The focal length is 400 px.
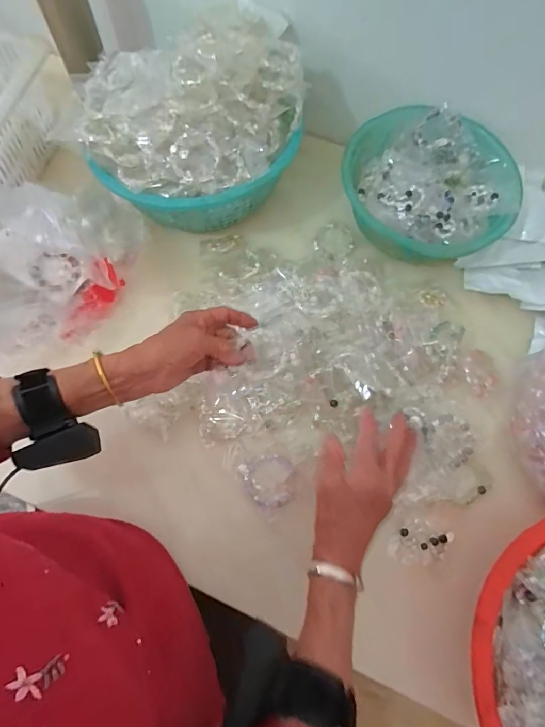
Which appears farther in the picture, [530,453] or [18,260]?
[18,260]

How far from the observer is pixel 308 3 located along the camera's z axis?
23.60 inches

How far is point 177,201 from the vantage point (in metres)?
0.50

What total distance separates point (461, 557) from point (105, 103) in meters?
0.71

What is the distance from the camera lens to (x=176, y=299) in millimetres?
561

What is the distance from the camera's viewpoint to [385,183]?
1.746ft

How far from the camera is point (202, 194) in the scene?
503mm

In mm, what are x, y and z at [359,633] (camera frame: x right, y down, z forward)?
(93, 290, 425)

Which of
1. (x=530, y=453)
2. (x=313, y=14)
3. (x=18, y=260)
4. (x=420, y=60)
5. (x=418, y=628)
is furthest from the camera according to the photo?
(x=420, y=60)

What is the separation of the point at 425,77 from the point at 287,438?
2.591 feet

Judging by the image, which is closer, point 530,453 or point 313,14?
point 530,453

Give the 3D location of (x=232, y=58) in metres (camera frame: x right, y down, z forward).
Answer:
(-0.050, -0.378, 0.491)

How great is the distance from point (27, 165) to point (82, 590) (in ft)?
2.11

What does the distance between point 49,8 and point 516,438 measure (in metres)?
0.90

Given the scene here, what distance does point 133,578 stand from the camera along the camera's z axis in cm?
34.5

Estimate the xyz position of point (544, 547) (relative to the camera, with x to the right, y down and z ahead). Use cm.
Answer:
(25.4, 17.2, 37.0)

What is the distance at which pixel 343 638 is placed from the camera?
1.043 ft

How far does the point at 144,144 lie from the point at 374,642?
0.63m

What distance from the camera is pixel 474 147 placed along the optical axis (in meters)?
0.55

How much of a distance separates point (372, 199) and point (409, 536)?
0.43 metres

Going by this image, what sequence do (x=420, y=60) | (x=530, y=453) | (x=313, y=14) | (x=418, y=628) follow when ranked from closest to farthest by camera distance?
(x=418, y=628) < (x=530, y=453) < (x=313, y=14) < (x=420, y=60)

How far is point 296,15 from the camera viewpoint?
2.032ft

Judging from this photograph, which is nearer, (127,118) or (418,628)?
(418,628)
